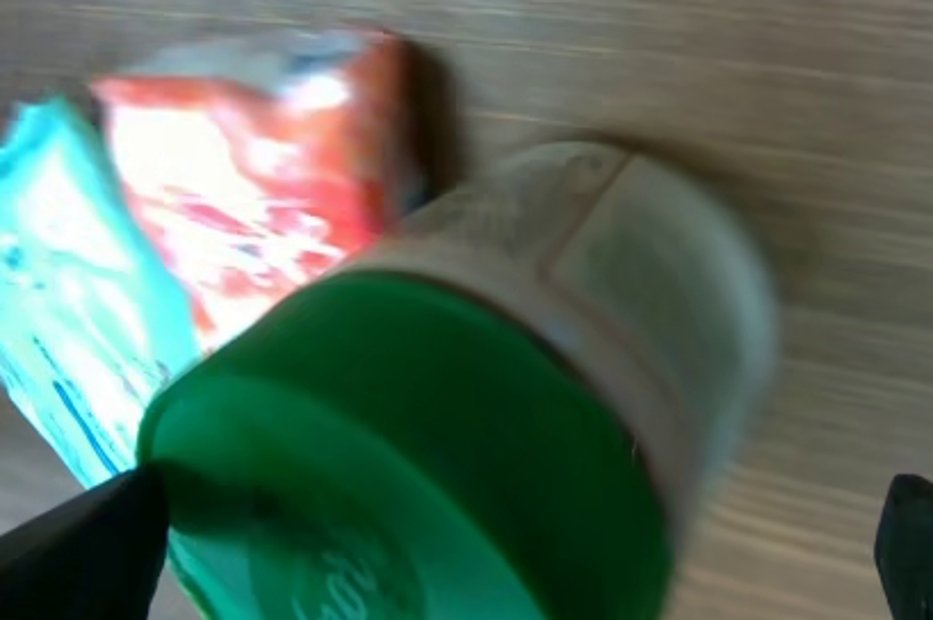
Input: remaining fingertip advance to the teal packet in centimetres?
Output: I'd say 7.2 centimetres.
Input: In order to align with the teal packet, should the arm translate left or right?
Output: Going by the photo, left.
